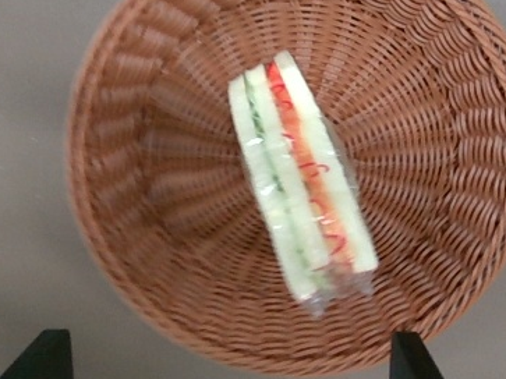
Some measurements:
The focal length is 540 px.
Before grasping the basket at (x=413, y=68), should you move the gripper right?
Yes
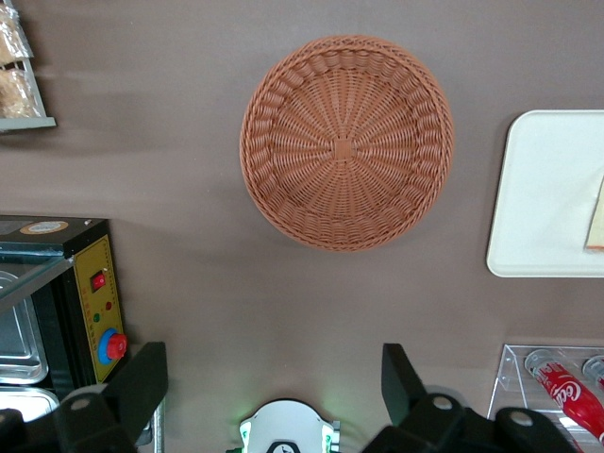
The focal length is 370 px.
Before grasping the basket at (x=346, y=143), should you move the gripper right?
Yes
